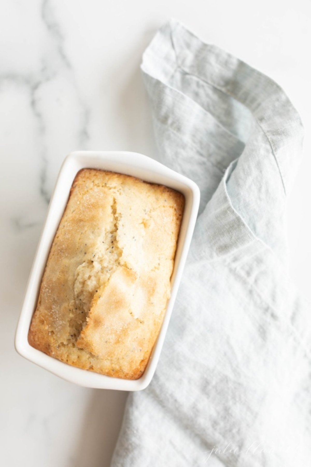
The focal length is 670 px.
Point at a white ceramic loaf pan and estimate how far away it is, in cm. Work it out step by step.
Position in the image: (46, 238)
Edges: (69, 380), (136, 152)
Span in pixels = √((136 − 69)² + (380 − 152)²) = 238 px
Physical span ≈ 17.3 cm
Depth = focal length × physical span / span in pixels = 670 × 17.3 / 238 = 48.7 cm
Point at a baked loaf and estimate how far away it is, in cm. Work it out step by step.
Position in the image: (108, 273)
Edges: (86, 369), (131, 176)
Span in pixels = √((131 − 86)² + (369 − 176)²) = 198 px
Physical span ≈ 14.3 cm
Depth = focal length × physical span / span in pixels = 670 × 14.3 / 198 = 48.4 cm
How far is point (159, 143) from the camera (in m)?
0.565
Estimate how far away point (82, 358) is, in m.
0.488
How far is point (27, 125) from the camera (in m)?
0.572
